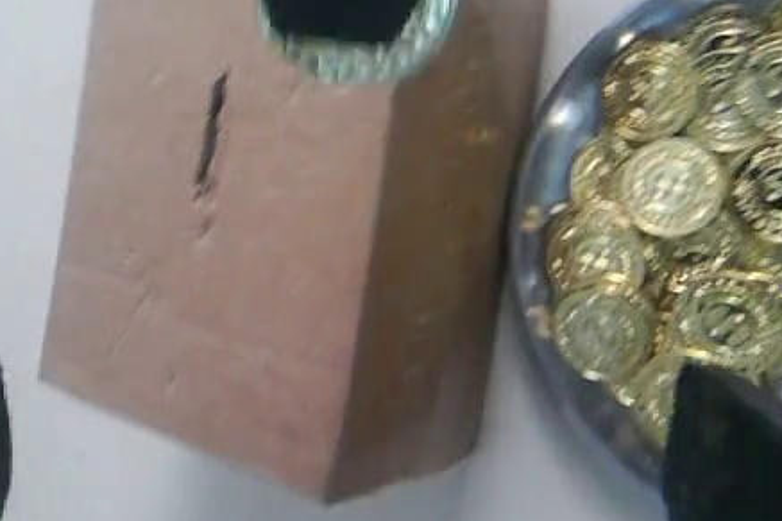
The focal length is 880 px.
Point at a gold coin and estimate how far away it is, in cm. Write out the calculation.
Pixel: (671, 183)
Edge pixels: (651, 143), (694, 230)
Span in the image = sqrt((694 - 651)^2 + (230 - 143)^2) = 97 px
Real span ≈ 3.3 cm
Depth = focal length * real span / span in the image = 880 * 3.3 / 97 = 29.9 cm
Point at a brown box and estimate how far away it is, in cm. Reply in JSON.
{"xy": [281, 258], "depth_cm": 27.3}
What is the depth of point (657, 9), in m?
0.311
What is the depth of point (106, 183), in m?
0.318
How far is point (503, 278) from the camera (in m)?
0.341
